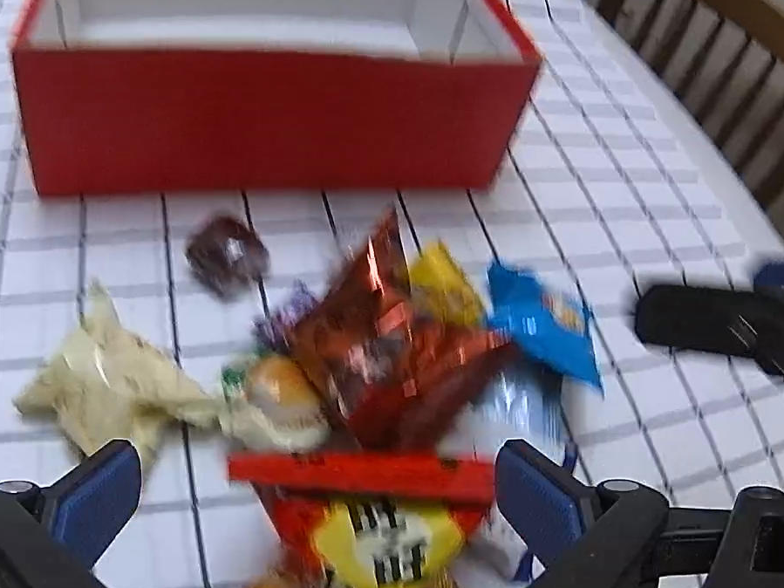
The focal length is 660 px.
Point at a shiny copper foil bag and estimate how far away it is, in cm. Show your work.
Location: (391, 372)
Opposite edges: (331, 287), (463, 405)
Size in pixels = √((463 − 331)² + (405 − 287)²) = 177 px
Actual size ≈ 7.1 cm
Distance from the camera = focal length × actual size ÷ size in pixels = 660 × 7.1 ÷ 177 = 26.5 cm
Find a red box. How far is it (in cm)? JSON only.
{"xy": [192, 44], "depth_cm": 28.6}
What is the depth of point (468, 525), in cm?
21.8
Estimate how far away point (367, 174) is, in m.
0.384
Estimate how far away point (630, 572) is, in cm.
7.5
